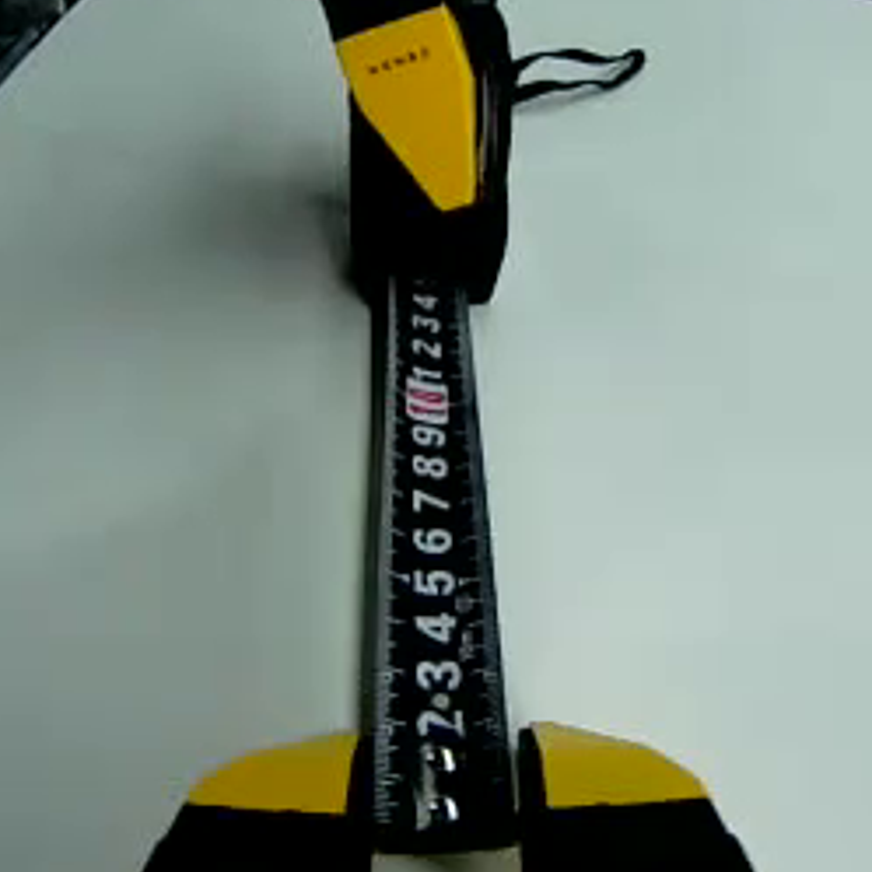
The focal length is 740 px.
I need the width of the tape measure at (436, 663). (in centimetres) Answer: That'd be about 2.2 centimetres.
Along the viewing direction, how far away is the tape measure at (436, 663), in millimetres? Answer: 123 millimetres, roughly.
